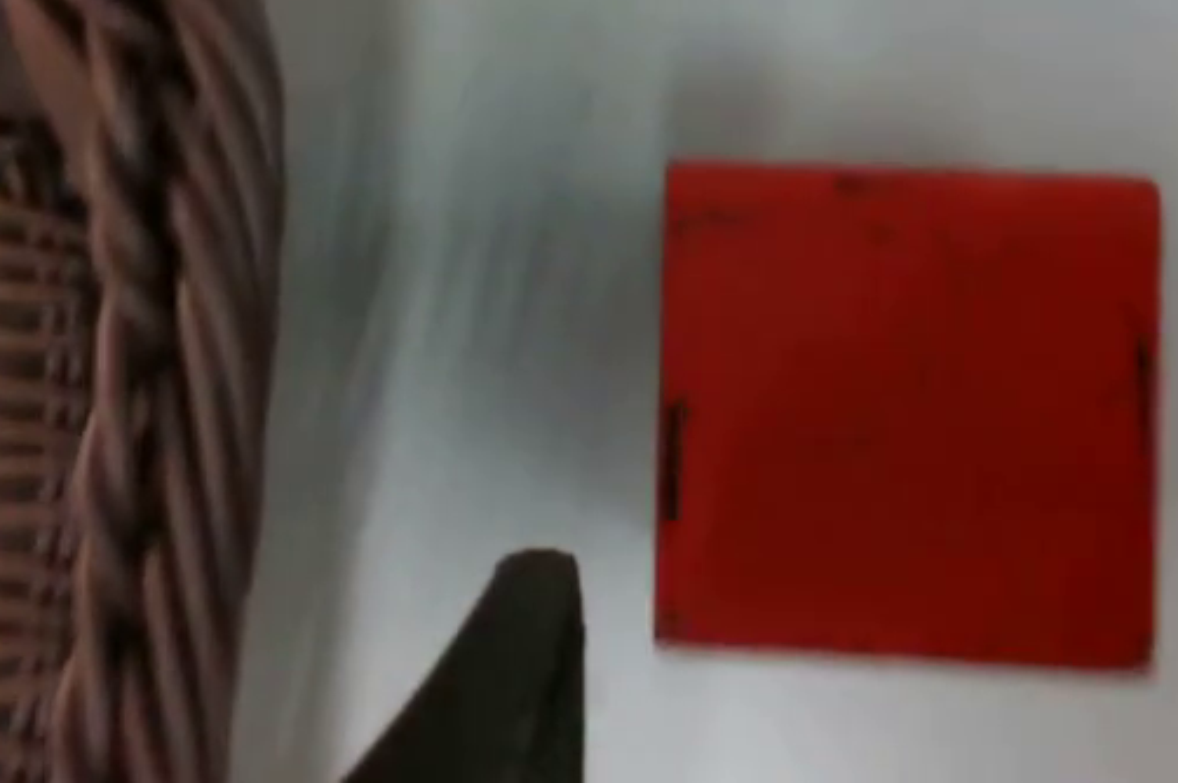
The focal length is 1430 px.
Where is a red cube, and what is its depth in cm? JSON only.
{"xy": [909, 355], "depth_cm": 14.1}
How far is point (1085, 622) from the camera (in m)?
0.140
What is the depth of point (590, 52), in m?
0.194
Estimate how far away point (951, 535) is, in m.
0.140
